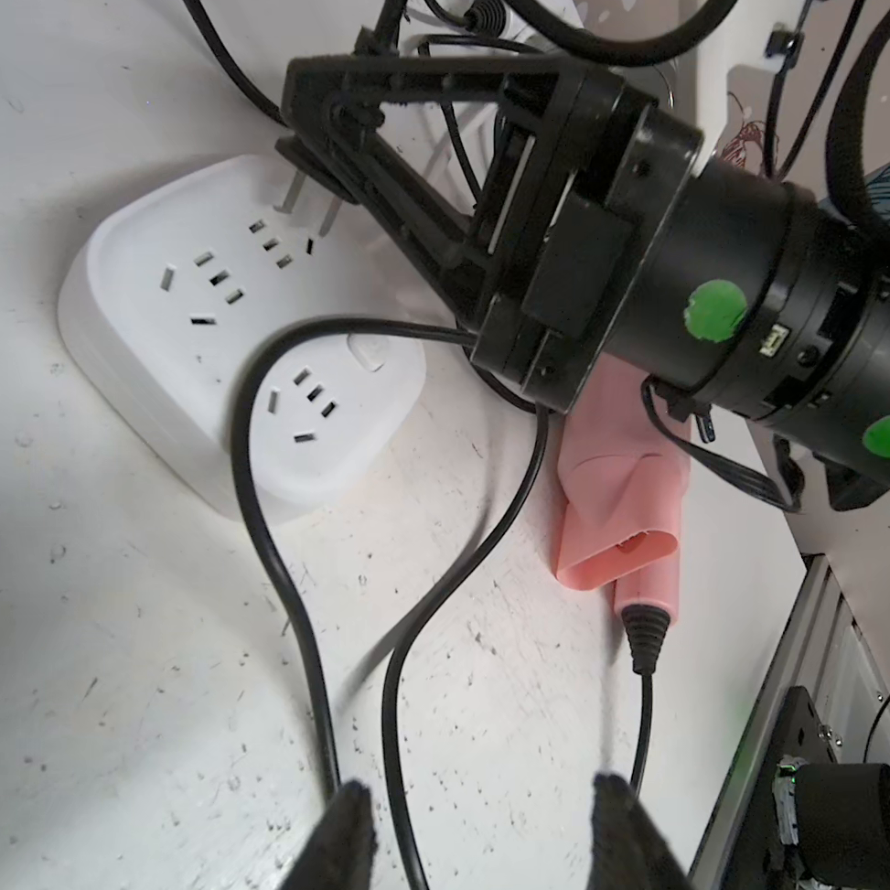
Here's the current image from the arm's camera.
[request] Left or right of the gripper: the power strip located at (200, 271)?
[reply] Left.
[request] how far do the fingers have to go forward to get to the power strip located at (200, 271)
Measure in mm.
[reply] ~121mm.
